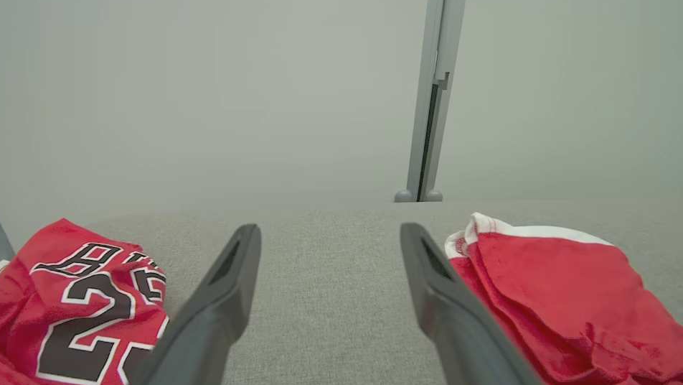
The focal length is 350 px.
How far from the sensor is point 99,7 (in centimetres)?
62.7

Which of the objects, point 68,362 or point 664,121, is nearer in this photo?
point 68,362

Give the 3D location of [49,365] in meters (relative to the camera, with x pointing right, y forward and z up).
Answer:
(-0.169, 0.191, -0.100)

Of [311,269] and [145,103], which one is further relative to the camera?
[145,103]

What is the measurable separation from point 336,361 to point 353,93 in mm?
589

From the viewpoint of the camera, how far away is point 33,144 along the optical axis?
71.4cm

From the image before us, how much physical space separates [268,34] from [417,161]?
1.350ft

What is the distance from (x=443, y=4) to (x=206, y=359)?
76.7cm

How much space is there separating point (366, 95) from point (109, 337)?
63.4 centimetres

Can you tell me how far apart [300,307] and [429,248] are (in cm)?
22.1

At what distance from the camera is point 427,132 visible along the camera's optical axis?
797 millimetres

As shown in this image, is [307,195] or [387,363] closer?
[387,363]

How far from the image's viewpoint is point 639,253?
0.373 metres

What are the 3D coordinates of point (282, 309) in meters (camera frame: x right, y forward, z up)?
(-0.049, 0.289, -0.097)

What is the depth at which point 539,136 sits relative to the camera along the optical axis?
2.635 feet

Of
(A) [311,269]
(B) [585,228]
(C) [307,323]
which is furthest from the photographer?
(B) [585,228]

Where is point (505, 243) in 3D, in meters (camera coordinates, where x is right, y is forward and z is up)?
(0.124, 0.264, -0.038)

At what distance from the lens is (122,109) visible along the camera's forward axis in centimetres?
70.3

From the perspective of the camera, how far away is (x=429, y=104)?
760 millimetres

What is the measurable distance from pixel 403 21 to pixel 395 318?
59.7cm

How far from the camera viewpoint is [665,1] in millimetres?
696

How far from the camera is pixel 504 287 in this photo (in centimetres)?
23.4

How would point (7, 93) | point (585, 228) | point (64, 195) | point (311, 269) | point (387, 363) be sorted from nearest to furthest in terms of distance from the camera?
point (387, 363) < point (311, 269) < point (585, 228) < point (7, 93) < point (64, 195)
